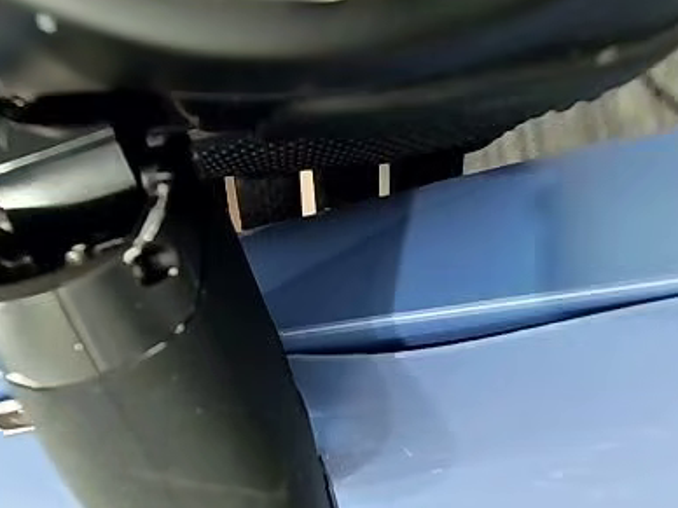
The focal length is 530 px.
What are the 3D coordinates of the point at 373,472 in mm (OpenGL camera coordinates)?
(7, -47, -110)

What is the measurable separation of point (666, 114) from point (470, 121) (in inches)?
23.71

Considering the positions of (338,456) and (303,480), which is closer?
(303,480)

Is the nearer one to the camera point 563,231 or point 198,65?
point 198,65

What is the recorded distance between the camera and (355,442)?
102 millimetres

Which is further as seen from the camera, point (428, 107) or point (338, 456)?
point (338, 456)

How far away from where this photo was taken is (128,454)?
5.8 centimetres

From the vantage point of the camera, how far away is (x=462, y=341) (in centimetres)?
9.2

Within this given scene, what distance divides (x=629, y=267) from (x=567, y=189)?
0.062ft

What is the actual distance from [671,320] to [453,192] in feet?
0.140

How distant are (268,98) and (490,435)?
8.5 centimetres

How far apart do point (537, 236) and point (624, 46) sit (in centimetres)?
4.2

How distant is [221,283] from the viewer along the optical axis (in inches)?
2.36

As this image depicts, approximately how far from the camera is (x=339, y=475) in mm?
108

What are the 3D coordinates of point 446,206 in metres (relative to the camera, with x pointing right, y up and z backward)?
(0.020, 0.008, -0.101)

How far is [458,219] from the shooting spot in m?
0.100

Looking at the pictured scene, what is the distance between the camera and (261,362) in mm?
65

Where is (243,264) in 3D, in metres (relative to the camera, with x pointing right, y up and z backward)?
(-0.012, -0.001, -0.065)

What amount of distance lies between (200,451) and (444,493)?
0.079 meters

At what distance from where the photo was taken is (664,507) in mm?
142

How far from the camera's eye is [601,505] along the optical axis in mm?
136
